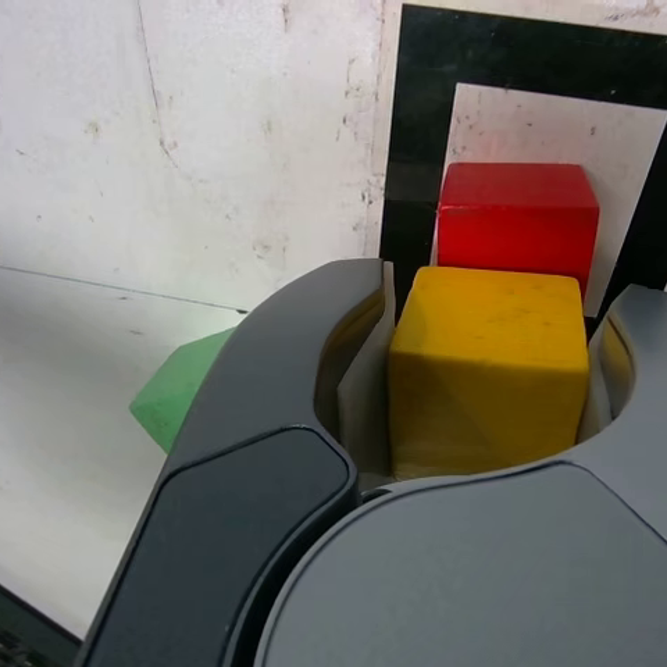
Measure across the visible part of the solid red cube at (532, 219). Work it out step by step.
True size: about 4.0 cm
Opposite edges: (439, 201), (597, 232)
Size in pixels = sqrt((597 - 439)^2 + (232 - 201)^2) = 161 px
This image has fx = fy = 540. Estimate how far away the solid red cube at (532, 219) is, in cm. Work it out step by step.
Distance from the camera = focal length * true size / size in pixels = 540 * 4.0 / 161 = 13.4 cm
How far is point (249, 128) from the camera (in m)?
0.175
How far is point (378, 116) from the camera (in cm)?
16.6
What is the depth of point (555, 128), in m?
0.159
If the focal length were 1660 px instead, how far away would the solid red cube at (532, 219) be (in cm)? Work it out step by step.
Distance from the camera = focal length * true size / size in pixels = 1660 * 4.0 / 161 = 41.2 cm
